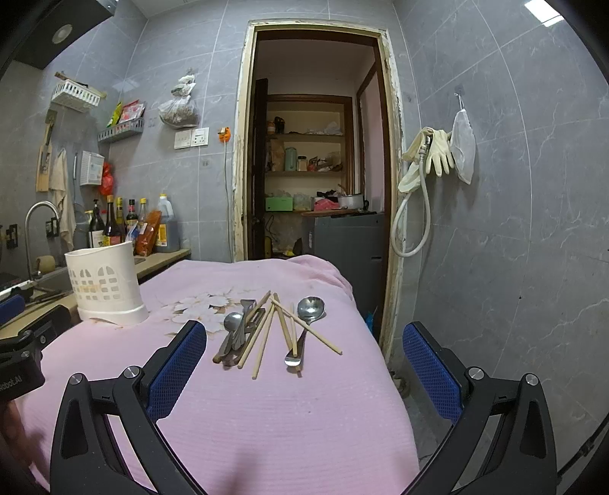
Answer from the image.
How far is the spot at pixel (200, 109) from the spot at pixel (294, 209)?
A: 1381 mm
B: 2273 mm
A: 1381 mm
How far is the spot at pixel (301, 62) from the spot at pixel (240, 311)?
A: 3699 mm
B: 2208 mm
B: 2208 mm
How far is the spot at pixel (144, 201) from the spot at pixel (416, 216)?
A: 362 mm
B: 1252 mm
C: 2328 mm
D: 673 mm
B: 1252 mm
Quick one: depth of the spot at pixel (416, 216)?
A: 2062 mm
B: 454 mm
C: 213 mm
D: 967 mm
D: 967 mm
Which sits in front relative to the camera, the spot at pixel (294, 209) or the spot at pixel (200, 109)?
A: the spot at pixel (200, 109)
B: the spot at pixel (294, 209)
A: the spot at pixel (200, 109)
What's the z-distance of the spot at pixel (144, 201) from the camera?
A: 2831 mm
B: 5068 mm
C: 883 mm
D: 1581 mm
C: 883 mm
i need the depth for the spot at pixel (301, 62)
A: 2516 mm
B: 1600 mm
B: 1600 mm
